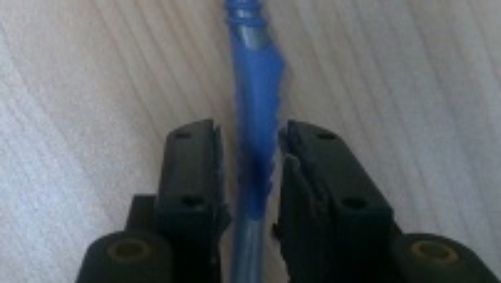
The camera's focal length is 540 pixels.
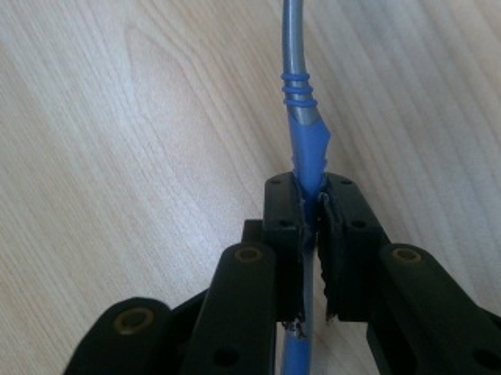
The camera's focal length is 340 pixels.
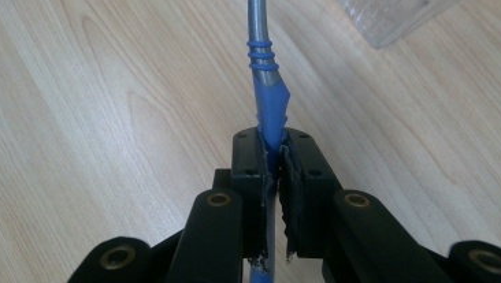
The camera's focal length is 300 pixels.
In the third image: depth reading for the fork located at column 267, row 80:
9.4 centimeters
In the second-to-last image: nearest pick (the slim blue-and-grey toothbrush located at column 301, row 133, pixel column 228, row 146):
The slim blue-and-grey toothbrush located at column 301, row 133
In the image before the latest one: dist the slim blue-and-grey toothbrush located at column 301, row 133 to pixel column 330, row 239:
3.0 centimeters
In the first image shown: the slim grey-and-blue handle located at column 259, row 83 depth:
9.9 centimeters
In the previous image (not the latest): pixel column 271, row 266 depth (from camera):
6.9 centimeters
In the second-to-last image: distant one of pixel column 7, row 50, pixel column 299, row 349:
Pixel column 7, row 50
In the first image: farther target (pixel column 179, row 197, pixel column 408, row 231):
Pixel column 408, row 231
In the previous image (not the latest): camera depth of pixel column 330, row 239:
8.3 centimeters
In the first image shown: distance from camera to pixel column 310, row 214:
8.1 centimeters
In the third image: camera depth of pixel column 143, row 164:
17.1 centimeters
